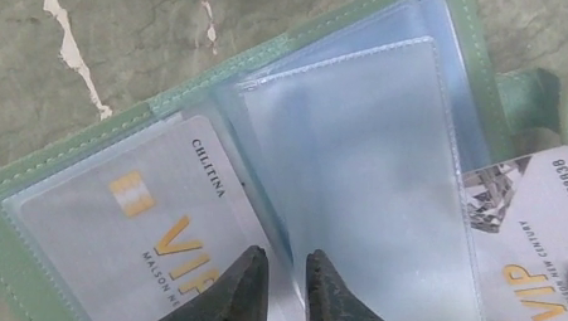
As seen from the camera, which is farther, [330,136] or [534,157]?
[330,136]

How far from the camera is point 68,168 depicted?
147 millimetres

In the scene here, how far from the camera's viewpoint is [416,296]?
0.166 metres

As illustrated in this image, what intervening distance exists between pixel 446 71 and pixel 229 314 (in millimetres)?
102

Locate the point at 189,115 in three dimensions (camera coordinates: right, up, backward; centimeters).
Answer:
(-2.5, 1.2, -14.9)

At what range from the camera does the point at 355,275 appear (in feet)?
0.534

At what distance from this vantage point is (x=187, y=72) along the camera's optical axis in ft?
0.505

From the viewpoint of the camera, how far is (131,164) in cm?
14.6

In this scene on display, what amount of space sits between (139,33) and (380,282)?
0.100m

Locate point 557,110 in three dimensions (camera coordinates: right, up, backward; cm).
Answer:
(9.7, 1.8, -18.9)

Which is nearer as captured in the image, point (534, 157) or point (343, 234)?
point (534, 157)

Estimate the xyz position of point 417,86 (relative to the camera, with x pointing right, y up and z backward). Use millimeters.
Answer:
(39, 21, -156)

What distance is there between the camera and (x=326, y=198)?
0.158 metres

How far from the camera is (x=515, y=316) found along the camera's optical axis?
6.71 inches

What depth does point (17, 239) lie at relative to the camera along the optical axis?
15.0 centimetres

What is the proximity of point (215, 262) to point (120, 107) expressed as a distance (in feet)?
0.167

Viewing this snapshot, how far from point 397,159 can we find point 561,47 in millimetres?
78

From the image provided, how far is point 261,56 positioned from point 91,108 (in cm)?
4.8

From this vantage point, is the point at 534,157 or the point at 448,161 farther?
the point at 448,161

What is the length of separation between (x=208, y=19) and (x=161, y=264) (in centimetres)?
6.9

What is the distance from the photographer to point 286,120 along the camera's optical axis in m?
0.154
